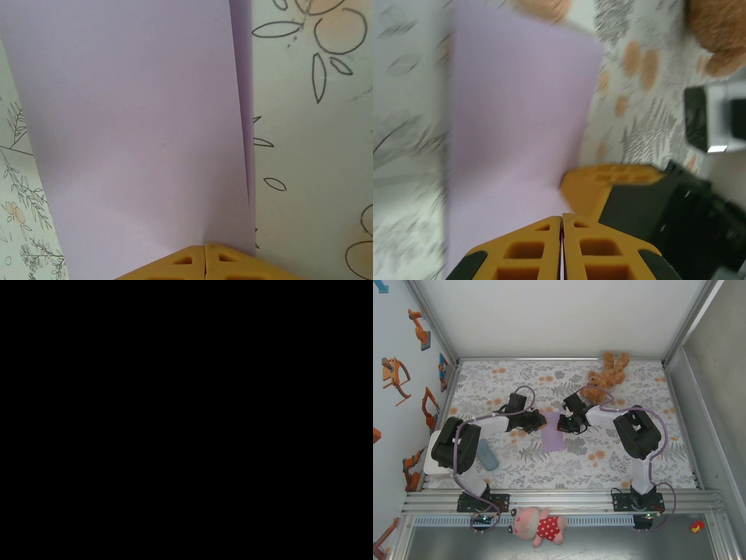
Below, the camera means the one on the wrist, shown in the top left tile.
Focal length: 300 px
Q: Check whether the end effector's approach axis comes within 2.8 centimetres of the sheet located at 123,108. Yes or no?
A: no
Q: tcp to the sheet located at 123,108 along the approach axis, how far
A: 2.2 centimetres
